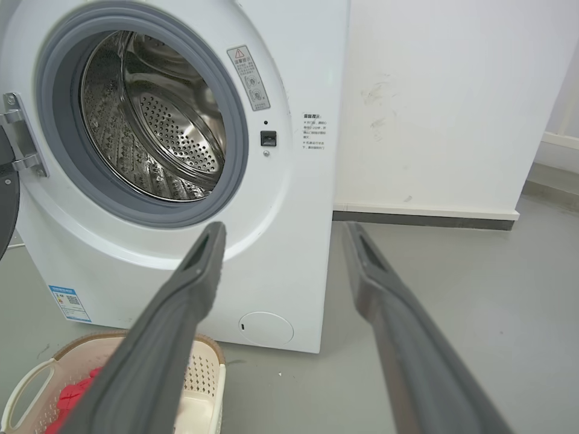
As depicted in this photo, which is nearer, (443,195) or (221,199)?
(221,199)

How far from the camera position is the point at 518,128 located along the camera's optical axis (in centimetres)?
92.2

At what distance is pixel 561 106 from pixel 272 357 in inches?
61.54

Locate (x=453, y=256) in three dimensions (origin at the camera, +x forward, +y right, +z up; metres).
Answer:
(0.977, 0.523, -0.127)

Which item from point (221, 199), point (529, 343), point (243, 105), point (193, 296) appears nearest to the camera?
point (193, 296)

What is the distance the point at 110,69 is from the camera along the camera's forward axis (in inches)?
27.57

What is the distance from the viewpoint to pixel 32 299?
0.806m

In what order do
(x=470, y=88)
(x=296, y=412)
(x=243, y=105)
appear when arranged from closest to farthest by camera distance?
(x=243, y=105) → (x=296, y=412) → (x=470, y=88)

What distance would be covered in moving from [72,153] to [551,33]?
118.5 centimetres

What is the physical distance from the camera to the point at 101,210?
20.96 inches

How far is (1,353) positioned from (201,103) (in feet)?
2.561

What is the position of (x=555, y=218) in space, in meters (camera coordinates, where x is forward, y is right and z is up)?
(1.165, 1.028, -0.006)

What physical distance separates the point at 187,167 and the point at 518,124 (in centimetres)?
101.1

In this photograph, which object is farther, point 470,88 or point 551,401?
point 470,88

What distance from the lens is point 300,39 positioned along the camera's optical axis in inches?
13.51

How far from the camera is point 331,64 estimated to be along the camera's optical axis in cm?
35.3

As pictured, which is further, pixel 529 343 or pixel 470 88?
pixel 470 88

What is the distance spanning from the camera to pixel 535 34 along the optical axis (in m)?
0.795

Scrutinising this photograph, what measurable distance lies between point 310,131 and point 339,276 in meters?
0.584

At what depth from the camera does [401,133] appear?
3.183ft

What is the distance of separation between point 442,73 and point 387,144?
249mm

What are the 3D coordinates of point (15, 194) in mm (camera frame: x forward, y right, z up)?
(469, -459, 38)

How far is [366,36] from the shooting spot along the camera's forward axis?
0.844m
